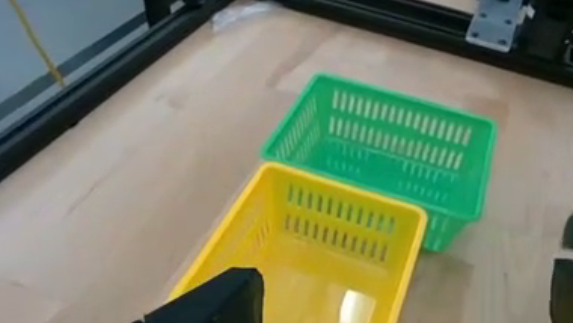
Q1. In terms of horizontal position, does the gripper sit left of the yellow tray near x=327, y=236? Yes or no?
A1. No

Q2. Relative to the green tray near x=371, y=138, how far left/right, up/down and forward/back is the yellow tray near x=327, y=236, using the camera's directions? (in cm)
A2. Left: 3.2 centimeters, down: 7.6 centimeters, back: 7.8 centimeters

